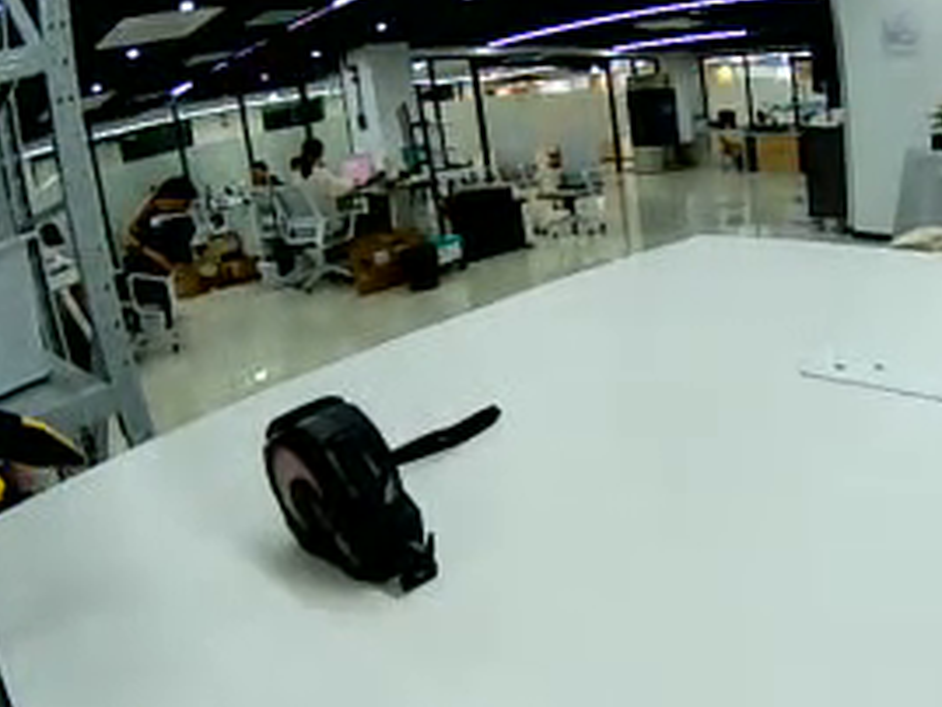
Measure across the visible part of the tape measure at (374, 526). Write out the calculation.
Physical span ≈ 7.6 cm
Endpoints: (370, 583), (381, 433)
Span in pixels = √((381 - 370)² + (583 - 433)²) = 150 px
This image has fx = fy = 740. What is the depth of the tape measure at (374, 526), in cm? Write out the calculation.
Depth = focal length × physical span / span in pixels = 740 × 7.6 / 150 = 37.5 cm
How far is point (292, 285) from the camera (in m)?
5.364
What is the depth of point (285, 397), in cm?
68.7
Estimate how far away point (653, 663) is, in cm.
29.2
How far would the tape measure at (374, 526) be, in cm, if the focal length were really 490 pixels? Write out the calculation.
Depth = focal length × physical span / span in pixels = 490 × 7.6 / 150 = 24.8 cm
